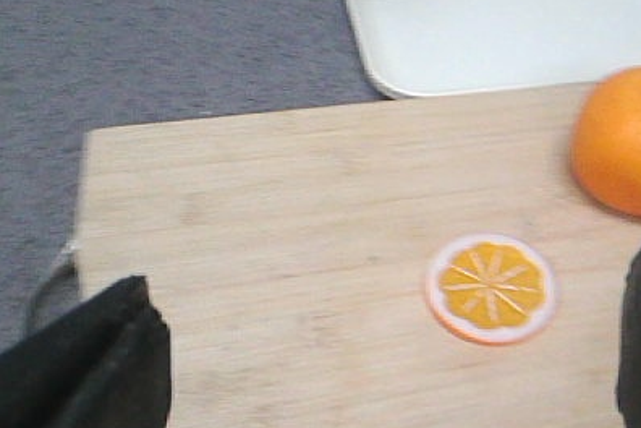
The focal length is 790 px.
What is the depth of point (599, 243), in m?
0.376
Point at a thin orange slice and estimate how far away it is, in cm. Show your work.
Position in the image: (489, 281)
Edges: (426, 289), (554, 289)
Span in the image = 554 - 426 = 128 px
True span ≈ 5.7 cm
Depth = focal length · true span / span in the image = 790 · 5.7 / 128 = 35.2 cm
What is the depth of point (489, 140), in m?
0.419
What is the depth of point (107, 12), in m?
0.493
